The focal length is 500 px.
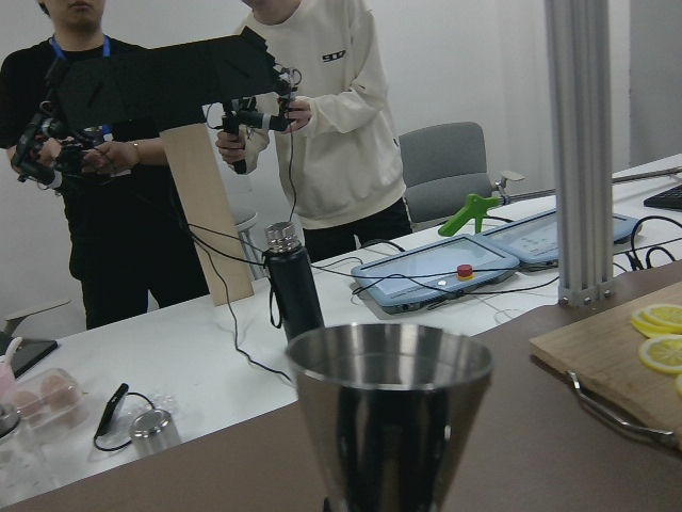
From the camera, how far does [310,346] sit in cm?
23.5

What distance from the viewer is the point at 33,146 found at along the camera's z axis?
1.03 m

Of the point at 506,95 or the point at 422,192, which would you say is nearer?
the point at 422,192

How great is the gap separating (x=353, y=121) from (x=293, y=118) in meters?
0.20

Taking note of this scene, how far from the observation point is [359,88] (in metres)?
1.37

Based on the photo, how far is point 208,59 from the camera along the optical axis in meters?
0.98

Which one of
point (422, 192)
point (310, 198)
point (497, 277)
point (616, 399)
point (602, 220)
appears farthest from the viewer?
point (422, 192)

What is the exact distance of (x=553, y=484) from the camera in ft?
1.28

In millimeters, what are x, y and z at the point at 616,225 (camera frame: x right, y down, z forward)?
(587, -71, 1058)

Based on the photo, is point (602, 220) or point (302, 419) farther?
point (602, 220)

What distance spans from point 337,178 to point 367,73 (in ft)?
0.98

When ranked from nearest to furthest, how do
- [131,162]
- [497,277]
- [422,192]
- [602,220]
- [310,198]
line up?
[602,220] → [497,277] → [131,162] → [310,198] → [422,192]

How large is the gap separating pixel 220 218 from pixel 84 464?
0.55 meters

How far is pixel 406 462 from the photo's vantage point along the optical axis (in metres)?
0.20

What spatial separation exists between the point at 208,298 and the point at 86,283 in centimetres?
52.1

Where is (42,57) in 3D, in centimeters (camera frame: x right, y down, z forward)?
(-83.3, -56.1, 137.2)

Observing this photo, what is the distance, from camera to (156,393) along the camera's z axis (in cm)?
82.5

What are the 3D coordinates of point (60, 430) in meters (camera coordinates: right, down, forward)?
(-0.434, 0.264, 0.761)

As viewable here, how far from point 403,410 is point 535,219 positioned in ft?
3.66

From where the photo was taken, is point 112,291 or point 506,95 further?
point 506,95

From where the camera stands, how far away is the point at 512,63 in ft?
8.85

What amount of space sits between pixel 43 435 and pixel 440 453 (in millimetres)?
763

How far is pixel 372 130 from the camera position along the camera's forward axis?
1416 mm
